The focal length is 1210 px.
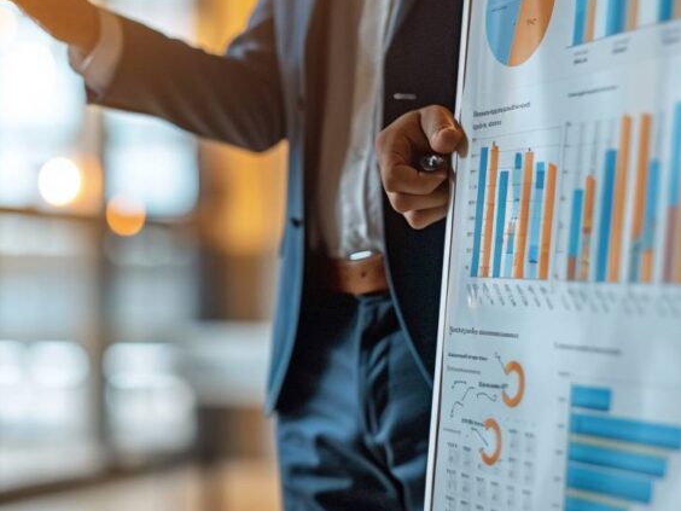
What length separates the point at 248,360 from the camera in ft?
14.9

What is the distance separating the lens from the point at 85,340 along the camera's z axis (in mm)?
5929

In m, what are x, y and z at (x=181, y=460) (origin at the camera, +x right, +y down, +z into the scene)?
(-0.83, 1.07, 6.33)

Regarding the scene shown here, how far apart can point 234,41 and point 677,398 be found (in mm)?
930

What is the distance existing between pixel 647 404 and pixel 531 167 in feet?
0.80

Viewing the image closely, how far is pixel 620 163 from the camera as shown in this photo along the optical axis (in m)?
0.89

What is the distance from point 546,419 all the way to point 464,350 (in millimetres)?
144

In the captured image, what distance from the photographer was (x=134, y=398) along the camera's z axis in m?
6.16

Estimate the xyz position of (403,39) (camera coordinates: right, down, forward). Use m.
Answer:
(0.07, -0.23, 1.27)

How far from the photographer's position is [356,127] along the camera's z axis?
135 centimetres

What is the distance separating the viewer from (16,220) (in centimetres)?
535

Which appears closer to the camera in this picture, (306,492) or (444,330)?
(444,330)

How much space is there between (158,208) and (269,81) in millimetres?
4843

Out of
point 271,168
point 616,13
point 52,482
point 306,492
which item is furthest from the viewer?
point 271,168

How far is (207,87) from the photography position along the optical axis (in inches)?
58.4

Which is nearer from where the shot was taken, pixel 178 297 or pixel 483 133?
pixel 483 133

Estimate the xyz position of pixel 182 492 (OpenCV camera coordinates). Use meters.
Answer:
(-0.73, 1.10, 5.66)

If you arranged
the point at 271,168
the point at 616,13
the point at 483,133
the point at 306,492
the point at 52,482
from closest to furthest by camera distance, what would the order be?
the point at 616,13 → the point at 483,133 → the point at 306,492 → the point at 52,482 → the point at 271,168

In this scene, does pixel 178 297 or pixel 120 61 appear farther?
pixel 178 297

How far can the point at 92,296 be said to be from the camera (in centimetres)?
589

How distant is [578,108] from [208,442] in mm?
3854

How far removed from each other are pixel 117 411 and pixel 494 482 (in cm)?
522

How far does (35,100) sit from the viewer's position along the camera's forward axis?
218 inches
